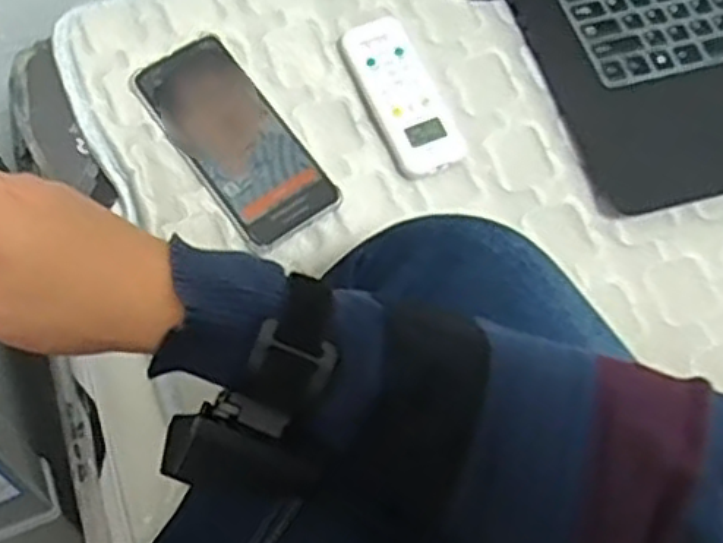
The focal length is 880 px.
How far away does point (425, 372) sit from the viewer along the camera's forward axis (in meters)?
0.375

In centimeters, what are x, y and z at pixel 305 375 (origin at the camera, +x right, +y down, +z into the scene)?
(-2.4, 4.4, 37.2)

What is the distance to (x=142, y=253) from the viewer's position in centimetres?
37.3

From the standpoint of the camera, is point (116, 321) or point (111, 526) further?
point (111, 526)

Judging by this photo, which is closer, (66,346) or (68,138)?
(66,346)

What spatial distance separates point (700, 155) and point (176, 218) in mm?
455

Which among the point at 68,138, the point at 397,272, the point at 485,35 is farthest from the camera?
the point at 485,35

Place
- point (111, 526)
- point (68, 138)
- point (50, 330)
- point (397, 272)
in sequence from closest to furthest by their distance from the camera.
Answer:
point (50, 330) < point (397, 272) < point (111, 526) < point (68, 138)

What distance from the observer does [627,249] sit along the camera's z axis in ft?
2.185

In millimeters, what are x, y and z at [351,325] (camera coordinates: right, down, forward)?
(-5, 23, 379)

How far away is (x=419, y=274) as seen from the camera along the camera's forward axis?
18.14 inches

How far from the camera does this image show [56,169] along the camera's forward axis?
608 millimetres

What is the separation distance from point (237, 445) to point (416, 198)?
31.0 cm

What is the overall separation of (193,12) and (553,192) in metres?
0.302

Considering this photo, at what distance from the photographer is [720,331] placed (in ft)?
2.141

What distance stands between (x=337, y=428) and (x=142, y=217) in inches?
10.78

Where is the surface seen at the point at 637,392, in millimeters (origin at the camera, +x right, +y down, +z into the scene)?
(115, 52, 394)

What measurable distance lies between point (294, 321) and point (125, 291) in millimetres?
73

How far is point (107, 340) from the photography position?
1.186ft

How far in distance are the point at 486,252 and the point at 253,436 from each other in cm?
16.6

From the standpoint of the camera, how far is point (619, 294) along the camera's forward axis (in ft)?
2.129

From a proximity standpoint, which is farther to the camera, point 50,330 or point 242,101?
point 242,101

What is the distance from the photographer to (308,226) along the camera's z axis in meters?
0.627
